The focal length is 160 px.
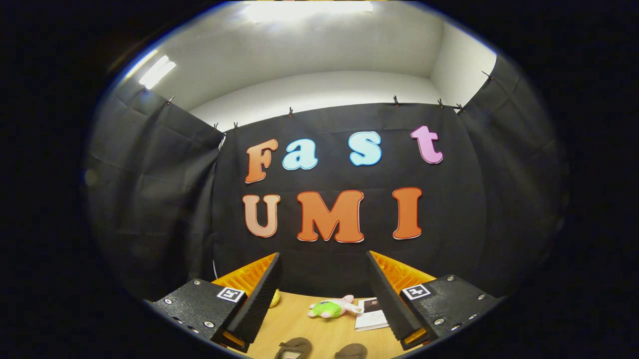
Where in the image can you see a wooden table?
[299,324]

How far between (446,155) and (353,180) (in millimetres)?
625

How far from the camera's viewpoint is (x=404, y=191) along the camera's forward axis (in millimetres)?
807

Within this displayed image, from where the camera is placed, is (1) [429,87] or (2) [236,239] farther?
(1) [429,87]

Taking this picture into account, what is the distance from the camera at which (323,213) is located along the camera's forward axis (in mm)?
883

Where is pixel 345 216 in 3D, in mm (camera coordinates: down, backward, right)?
(183, -849, 115)

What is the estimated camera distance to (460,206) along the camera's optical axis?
685 mm

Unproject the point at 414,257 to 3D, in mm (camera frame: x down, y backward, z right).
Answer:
(433, -689, 477)

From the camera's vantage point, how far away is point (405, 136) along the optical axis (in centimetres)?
88.6

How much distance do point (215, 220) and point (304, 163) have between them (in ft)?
2.729

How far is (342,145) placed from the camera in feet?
3.197

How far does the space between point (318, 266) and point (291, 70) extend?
2543mm

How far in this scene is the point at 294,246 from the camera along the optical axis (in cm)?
87.4

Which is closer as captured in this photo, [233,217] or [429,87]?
[233,217]

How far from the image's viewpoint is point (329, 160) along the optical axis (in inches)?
38.01

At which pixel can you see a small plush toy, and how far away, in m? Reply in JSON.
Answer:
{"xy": [332, 307], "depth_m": 0.455}

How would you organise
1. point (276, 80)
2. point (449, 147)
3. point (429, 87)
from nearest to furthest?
point (449, 147) → point (429, 87) → point (276, 80)

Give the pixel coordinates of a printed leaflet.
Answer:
(371,314)

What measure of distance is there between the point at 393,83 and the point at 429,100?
503 mm

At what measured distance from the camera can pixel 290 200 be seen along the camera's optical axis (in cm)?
96.0
